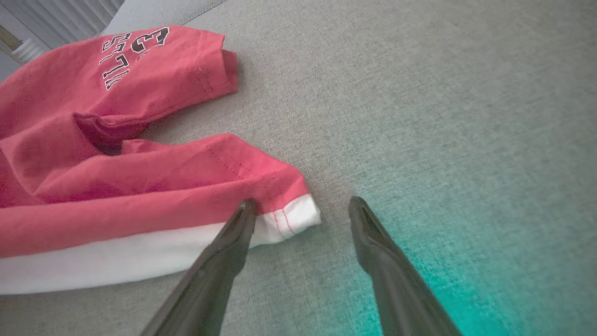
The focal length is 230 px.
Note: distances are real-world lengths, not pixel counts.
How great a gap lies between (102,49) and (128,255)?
0.554ft

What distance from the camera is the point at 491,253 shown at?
8.1 cm

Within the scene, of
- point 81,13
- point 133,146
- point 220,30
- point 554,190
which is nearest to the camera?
point 554,190

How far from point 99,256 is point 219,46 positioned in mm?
138

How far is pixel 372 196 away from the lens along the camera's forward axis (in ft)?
0.328

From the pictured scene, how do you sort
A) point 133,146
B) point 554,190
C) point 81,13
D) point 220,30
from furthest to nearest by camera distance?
point 81,13 > point 220,30 > point 133,146 > point 554,190

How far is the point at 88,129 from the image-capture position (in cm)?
13.6

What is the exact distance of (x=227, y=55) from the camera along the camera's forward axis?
0.520 ft

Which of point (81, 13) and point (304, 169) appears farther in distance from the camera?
point (81, 13)

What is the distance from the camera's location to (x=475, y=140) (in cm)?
9.6

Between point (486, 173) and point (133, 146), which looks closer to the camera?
point (486, 173)

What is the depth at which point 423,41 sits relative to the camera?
0.127 meters

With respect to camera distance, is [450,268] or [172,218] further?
[172,218]

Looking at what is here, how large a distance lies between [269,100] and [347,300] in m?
0.117

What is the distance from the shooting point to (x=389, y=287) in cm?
6.8

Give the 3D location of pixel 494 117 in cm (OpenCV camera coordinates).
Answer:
(8.5, -3.0, 9.7)

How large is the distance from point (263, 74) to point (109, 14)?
3.903 meters

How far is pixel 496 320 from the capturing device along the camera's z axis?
74mm

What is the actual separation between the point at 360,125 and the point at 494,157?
2.27 inches

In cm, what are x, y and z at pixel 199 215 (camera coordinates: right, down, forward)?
(-4.7, 1.3, 10.8)

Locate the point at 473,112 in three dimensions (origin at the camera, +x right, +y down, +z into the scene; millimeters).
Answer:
(78, -33, 101)

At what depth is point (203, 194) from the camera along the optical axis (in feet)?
0.349

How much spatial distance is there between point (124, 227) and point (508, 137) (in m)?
0.176
